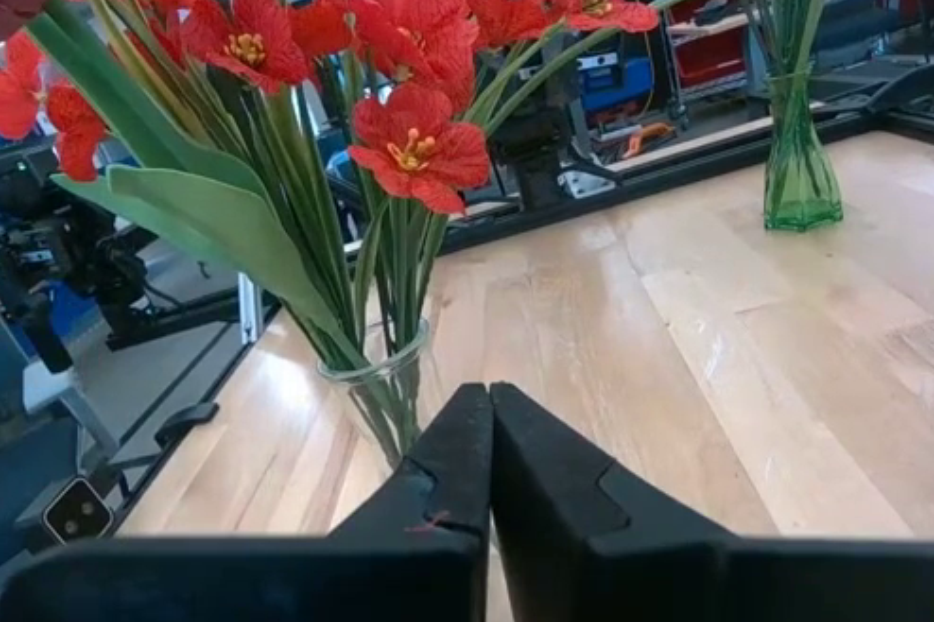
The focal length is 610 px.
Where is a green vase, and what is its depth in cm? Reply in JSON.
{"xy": [802, 201], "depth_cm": 50.4}
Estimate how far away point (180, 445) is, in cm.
53.5
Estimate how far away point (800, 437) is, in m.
0.311
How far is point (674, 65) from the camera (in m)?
3.472
